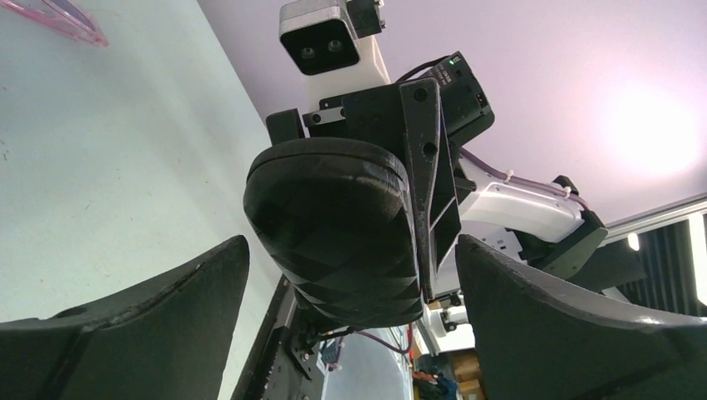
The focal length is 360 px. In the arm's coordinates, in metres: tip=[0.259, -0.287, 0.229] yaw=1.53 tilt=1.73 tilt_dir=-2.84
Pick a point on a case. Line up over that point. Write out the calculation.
Case: at (333, 225)
Going straight down, the gripper lands at: (294, 266)
Gap right in the picture ≈ -0.022 m, after correcting for the viewing angle (in raw pixels, the point is right of the landing spot)
Gap up in the picture ≈ -0.019 m, after correcting for the viewing angle (in raw pixels, the point is above the landing spot)
Picture right, in the arm's axes = (cos(yaw), sin(yaw)) = (cos(1.53), sin(1.53)) = (0.041, 0.999)
Picture up, in the arm's axes = (-sin(yaw), cos(yaw)) = (-0.999, 0.041)
Move = gap right * picture right + gap up * picture up = -0.022 * (0.041, 0.999) + (-0.019) * (-0.999, 0.041) = (0.018, -0.023) m
Target = tip + move = (0.259, -0.287) + (0.018, -0.023) = (0.277, -0.310) m
Length of the move = sqrt(0.018^2 + (-0.023)^2) = 0.029 m
Lined up before the move (within 0.02 m)? 0.029 >= 0.02, so no
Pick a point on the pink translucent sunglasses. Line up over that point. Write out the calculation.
Pink translucent sunglasses: at (71, 21)
Going straight down, the gripper lands at: (294, 266)
Gap right in the picture ≈ -0.179 m
Gap up in the picture ≈ 0.243 m
Picture right, in the arm's axes = (cos(yaw), sin(yaw)) = (cos(1.53), sin(1.53)) = (0.041, 0.999)
Picture up, in the arm's axes = (-sin(yaw), cos(yaw)) = (-0.999, 0.041)
Move = gap right * picture right + gap up * picture up = -0.179 * (0.041, 0.999) + 0.243 * (-0.999, 0.041) = (-0.250, -0.169) m
Target = tip + move = (0.259, -0.287) + (-0.250, -0.169) = (0.009, -0.456) m
Length of the move = sqrt((-0.250)^2 + (-0.169)^2) = 0.302 m
Lined up before the move (within 0.02 m)? 0.302 >= 0.02, so no
